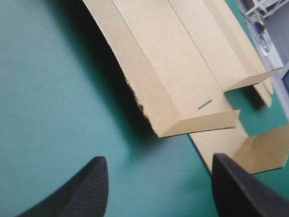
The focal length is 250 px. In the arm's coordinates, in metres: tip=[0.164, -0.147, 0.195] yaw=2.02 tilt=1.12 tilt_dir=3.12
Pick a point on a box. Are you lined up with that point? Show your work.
Box: at (164, 65)
Going straight down, the gripper lands at: (49, 213)
Error right in the image ~ 0.118 m
Error up in the image ~ 0.216 m
Image right, in the arm's axes = (cos(yaw), sin(yaw)) = (cos(2.02), sin(2.02)) = (-0.434, 0.901)
Image up, in the arm's axes = (-sin(yaw), cos(yaw)) = (-0.901, -0.434)
Move = error right * image right + error up * image up = 0.118 * (-0.434, 0.901) + 0.216 * (-0.901, -0.434) = (-0.246, 0.013) m
Goal = tip + move = (0.164, -0.147) + (-0.246, 0.013) = (-0.082, -0.134) m
Length of the move = sqrt((-0.246)**2 + 0.013**2) = 0.246 m
Lined up (within 0.02 m)? 0.246 >= 0.02, so no
